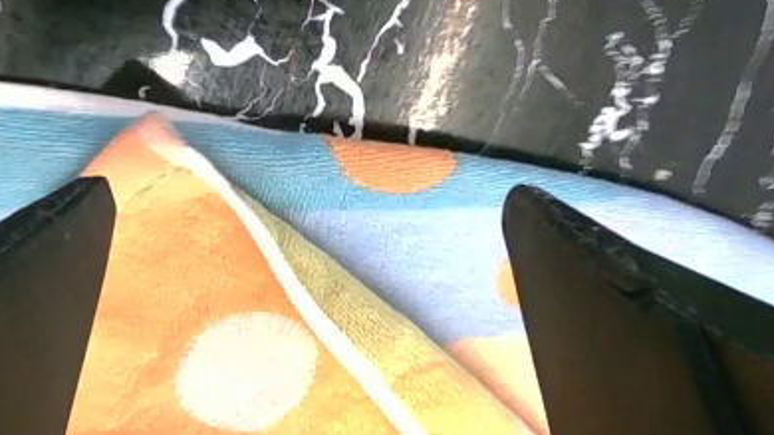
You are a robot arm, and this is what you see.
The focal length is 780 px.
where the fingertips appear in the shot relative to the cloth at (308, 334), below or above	Above.
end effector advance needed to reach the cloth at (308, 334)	2.0 centimetres.
